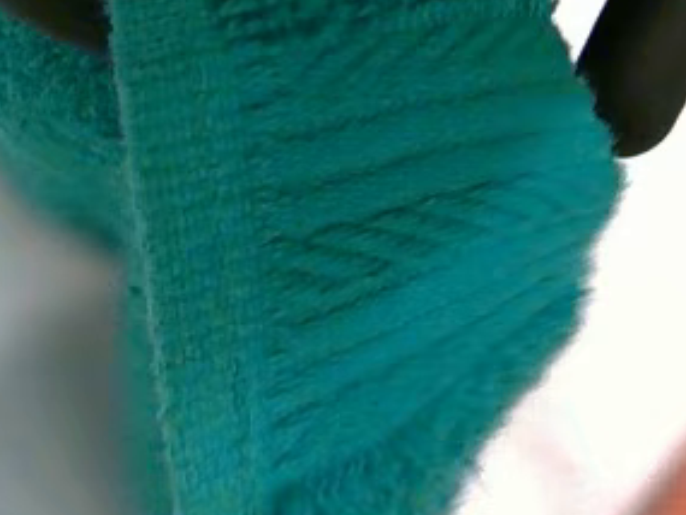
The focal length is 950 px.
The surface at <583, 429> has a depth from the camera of 35.2 cm.
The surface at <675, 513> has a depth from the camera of 30.1 cm.
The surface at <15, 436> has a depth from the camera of 22.7 cm.
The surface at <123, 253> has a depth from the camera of 26.8 cm.
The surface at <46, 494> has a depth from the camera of 22.5 cm.
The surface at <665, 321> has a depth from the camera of 42.3 cm.
